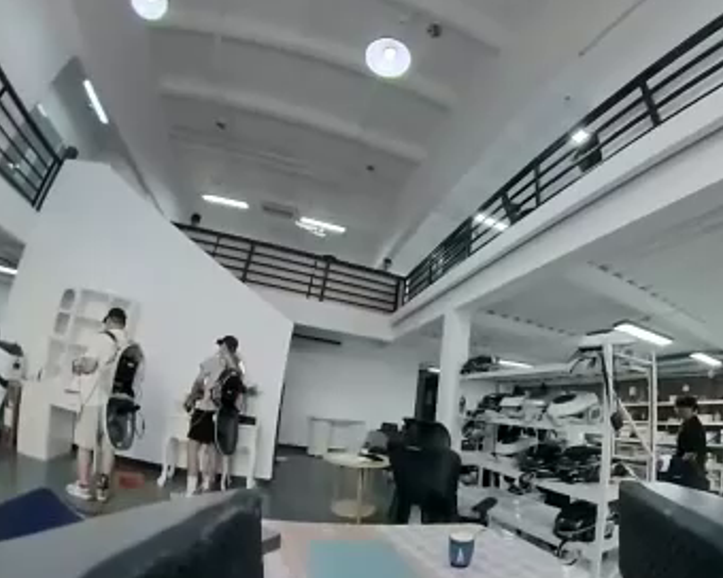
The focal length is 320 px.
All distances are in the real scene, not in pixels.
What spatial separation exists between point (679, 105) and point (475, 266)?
2.289 meters

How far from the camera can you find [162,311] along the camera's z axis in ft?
12.300

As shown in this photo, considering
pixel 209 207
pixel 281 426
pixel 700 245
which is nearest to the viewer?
pixel 700 245

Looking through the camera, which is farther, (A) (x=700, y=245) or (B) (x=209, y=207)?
(B) (x=209, y=207)

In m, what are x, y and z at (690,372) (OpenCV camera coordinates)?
(5.957, 1.414, 3.789)

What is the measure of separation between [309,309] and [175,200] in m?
5.177

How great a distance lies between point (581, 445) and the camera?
176.2 centimetres

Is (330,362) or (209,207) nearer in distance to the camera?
(330,362)

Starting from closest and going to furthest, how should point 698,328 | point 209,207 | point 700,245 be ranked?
point 700,245
point 698,328
point 209,207

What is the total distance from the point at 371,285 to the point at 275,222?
4353 mm

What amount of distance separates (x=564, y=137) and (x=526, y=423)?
2.618 m

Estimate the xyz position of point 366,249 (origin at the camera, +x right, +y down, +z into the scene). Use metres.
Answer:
(0.143, -1.194, 9.901)

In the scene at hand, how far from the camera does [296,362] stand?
6297 millimetres

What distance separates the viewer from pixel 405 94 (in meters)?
5.383

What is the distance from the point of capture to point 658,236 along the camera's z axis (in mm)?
1857

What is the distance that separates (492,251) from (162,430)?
3909mm

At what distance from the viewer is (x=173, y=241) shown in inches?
158.10

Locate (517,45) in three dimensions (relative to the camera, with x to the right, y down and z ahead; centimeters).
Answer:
(197.4, -359.9, 374.3)

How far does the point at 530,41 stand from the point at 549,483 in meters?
5.171

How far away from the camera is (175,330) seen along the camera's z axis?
3.723 meters

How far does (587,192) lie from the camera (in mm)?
1761

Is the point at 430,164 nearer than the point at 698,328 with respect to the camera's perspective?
No

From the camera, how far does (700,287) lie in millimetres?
2206
